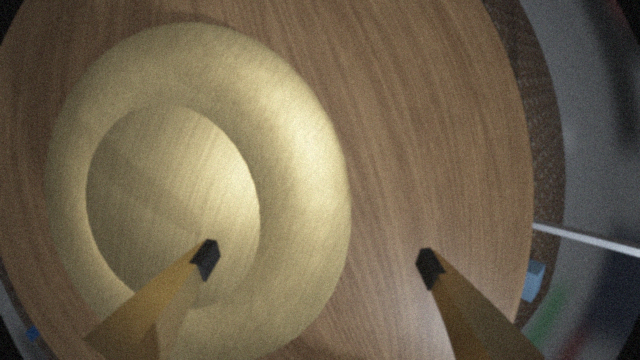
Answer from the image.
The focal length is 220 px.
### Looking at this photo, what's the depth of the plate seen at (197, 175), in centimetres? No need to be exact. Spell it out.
eleven centimetres

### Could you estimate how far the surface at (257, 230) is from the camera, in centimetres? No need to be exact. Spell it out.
twelve centimetres

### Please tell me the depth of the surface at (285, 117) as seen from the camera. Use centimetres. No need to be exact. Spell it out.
eleven centimetres

